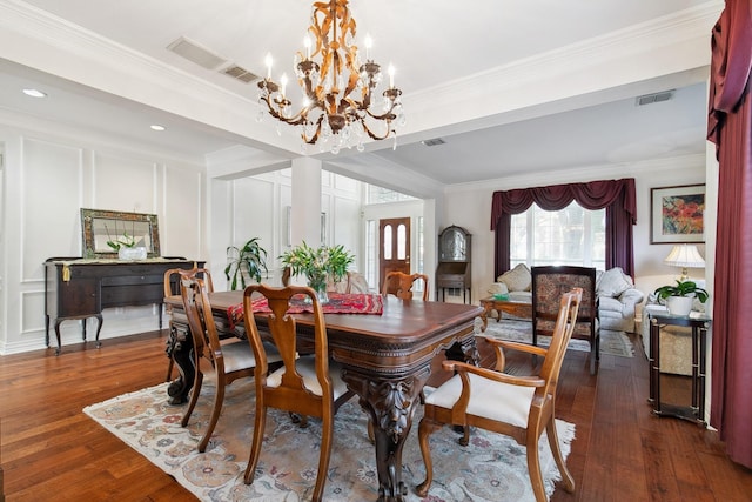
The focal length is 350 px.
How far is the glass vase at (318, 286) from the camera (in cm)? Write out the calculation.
Endpoints: (320, 272), (321, 305)
True size ~ 20.7 cm
Size in pixels = sqrt((321 - 320)**2 + (305 - 272)**2) = 33 px
Depth = focal length * true size / size in pixels = 350 * 20.7 / 33 = 219.5 cm
